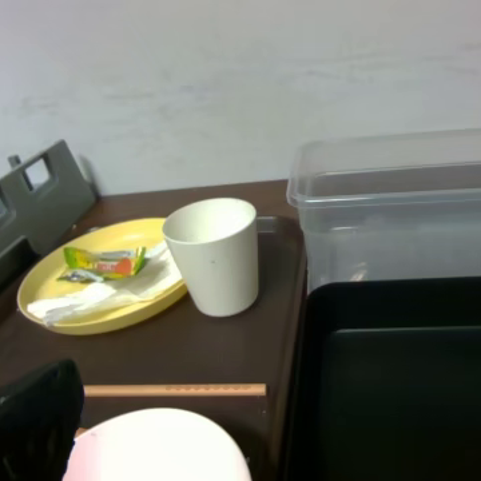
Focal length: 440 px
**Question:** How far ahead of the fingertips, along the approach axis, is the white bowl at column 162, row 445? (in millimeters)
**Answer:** 93 millimetres.

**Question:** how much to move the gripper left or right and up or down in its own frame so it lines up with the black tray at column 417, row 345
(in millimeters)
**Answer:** Right 93 millimetres / down 133 millimetres.

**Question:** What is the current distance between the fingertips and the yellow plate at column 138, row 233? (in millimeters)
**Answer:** 444 millimetres.

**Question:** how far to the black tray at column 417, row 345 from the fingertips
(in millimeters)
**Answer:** 248 millimetres.

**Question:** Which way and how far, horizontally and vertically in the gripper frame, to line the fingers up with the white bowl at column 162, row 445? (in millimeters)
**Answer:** Left 69 millimetres / down 127 millimetres.

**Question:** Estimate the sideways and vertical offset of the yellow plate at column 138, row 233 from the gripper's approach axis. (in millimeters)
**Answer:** Left 178 millimetres / down 131 millimetres.

